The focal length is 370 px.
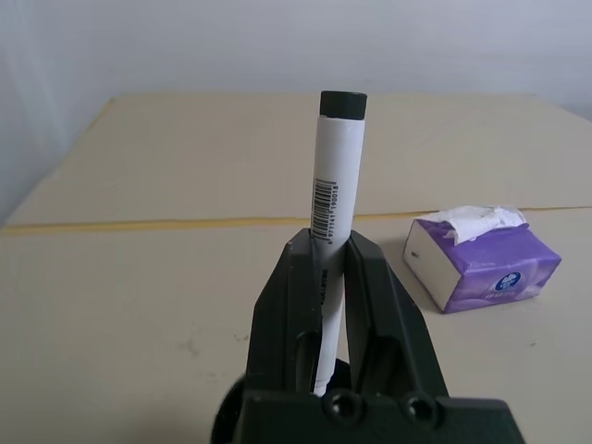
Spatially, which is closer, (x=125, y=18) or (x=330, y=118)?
(x=330, y=118)

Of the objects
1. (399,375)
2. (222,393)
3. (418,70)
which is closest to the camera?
(399,375)

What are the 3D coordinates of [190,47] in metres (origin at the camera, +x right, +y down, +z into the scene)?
(-0.235, -0.396, 0.806)

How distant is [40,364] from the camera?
305 mm

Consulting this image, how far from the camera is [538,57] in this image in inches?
37.04

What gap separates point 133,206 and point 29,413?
278 mm

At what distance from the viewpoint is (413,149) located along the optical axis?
2.203 ft

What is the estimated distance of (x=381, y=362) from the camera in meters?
0.084

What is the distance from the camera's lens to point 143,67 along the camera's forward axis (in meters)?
0.814

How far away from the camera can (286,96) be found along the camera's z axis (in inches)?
34.90

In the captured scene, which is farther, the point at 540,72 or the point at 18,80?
the point at 540,72

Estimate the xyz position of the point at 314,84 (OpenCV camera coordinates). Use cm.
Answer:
(4.5, -34.5, 89.3)

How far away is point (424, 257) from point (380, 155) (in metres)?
0.306

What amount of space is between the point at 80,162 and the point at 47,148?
12.62 inches

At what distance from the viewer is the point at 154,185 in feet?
1.773

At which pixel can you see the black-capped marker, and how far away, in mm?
[333,203], 117 mm

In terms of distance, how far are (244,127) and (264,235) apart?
34.5cm

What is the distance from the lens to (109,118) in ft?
2.440
